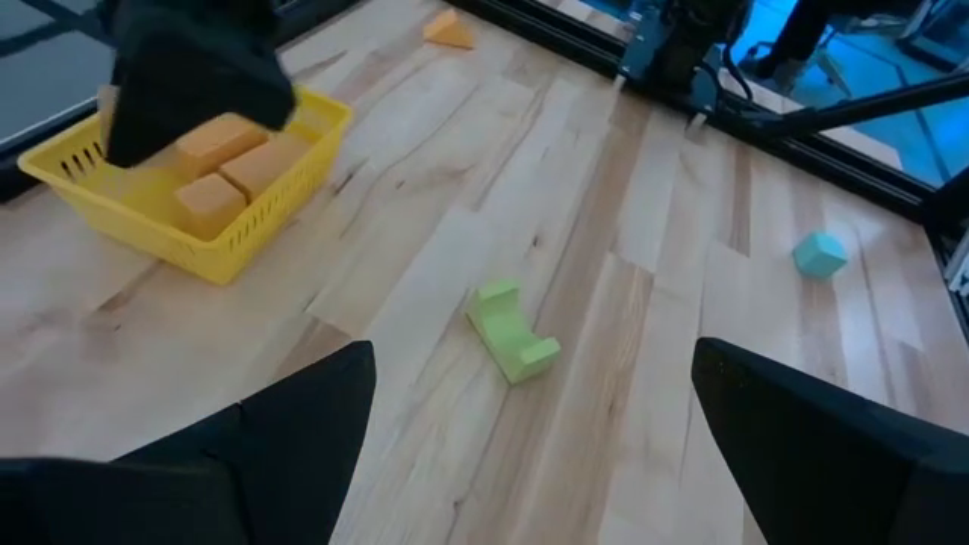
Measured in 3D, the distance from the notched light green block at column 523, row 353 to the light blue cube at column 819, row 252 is 13 inches.
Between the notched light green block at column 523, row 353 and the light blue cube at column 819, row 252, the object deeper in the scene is the light blue cube.
